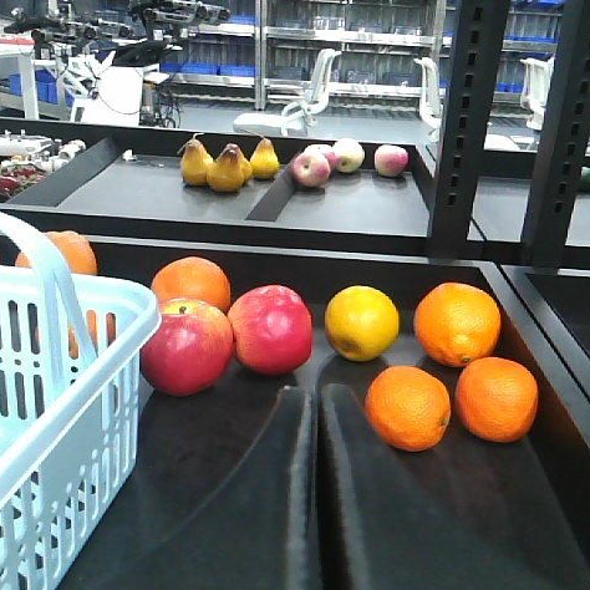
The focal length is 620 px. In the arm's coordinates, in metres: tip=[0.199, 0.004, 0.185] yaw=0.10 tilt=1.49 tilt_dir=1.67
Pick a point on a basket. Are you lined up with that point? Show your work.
Basket: at (25, 515)
Going straight down, the gripper lands: below the picture
Gap right in the picture ≈ -0.127 m
Gap up in the picture ≈ 0.136 m
Picture right, in the arm's axes = (cos(yaw), sin(yaw)) = (cos(0.10), sin(0.10)) = (0.995, 0.100)
Picture up, in the arm's axes = (-sin(yaw), cos(yaw)) = (-0.100, 0.995)
Move = gap right * picture right + gap up * picture up = -0.127 * (0.995, 0.100) + 0.136 * (-0.100, 0.995) = (-0.140, 0.123) m
Target = tip + move = (0.199, 0.004) + (-0.140, 0.123) = (0.059, 0.127) m
Distance to move = sqrt((-0.140)^2 + 0.123^2) = 0.186 m
Lined up (within 0.02 m)? 0.186 >= 0.02, so no
